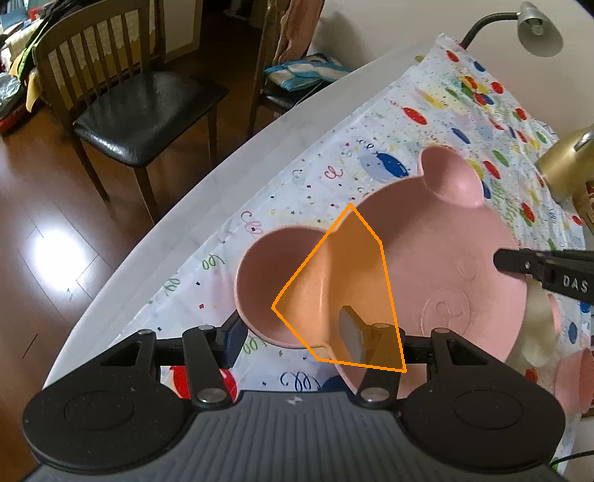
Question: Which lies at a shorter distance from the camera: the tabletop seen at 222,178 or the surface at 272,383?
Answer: The surface at 272,383.

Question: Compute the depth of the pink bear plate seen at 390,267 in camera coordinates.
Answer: Around 18.6 centimeters.

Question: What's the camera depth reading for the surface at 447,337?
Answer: Around 8.4 centimeters.

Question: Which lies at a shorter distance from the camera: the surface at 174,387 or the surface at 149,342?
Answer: The surface at 149,342.

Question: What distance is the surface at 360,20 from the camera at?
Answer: Around 80.7 centimeters.

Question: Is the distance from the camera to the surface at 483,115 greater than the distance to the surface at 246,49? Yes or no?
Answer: No.

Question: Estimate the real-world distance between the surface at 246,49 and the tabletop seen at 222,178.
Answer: Around 209.7 centimeters.

